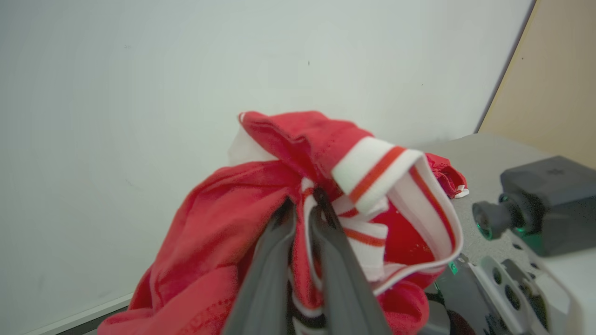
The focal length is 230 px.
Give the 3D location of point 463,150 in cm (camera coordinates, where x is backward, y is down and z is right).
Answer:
(-82.3, -10.0, 61.2)

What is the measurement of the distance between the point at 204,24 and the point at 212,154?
24.7 cm

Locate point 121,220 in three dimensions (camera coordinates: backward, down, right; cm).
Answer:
(-45.6, 8.8, -36.0)

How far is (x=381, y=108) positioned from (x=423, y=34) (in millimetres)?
267

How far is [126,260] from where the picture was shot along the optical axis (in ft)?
1.633

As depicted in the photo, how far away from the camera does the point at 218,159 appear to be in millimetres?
518

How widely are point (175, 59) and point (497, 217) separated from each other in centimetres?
47.6

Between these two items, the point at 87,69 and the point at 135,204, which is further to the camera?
the point at 135,204

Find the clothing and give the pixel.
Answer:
(223, 232)

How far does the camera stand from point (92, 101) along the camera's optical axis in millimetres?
348

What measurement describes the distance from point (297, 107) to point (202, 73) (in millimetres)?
239

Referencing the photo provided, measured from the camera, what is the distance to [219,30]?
40.7 cm

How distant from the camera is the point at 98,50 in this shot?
327 mm

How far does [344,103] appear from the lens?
0.670 metres

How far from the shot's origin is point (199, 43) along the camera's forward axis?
39.8 cm

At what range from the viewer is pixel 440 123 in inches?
42.66

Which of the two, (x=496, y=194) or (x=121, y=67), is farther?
(x=496, y=194)

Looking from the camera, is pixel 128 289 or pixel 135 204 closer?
pixel 135 204
